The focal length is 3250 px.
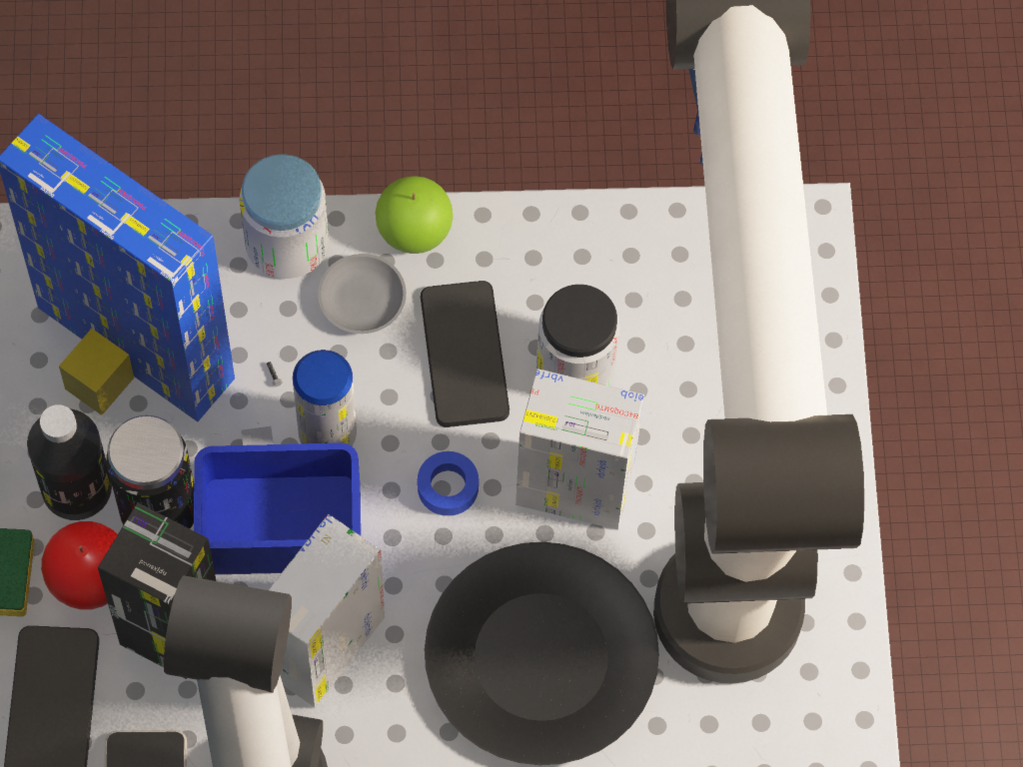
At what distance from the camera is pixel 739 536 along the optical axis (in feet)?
7.930

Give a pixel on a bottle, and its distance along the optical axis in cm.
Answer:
(69, 462), 282.3 cm

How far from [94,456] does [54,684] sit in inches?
8.10

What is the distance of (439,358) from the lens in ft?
9.810

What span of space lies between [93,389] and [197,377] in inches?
4.00

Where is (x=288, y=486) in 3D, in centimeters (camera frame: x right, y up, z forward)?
(-20.2, -9.4, 294.3)

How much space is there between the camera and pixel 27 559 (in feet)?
9.476

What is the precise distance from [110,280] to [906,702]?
3.883 feet

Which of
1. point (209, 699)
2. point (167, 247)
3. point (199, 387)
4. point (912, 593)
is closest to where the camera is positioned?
point (209, 699)

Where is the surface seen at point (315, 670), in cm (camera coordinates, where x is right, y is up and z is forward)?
(-16.8, -24.6, 278.3)

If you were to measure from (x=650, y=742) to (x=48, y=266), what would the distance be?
0.678m

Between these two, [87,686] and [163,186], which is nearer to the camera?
[87,686]

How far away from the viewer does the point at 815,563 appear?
269.1 centimetres

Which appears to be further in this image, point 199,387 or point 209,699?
point 199,387

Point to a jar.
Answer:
(151, 469)

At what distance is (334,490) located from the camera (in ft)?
9.653

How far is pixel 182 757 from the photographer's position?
2.836 meters

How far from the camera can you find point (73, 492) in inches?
112.92

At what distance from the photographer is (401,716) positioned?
2.863m
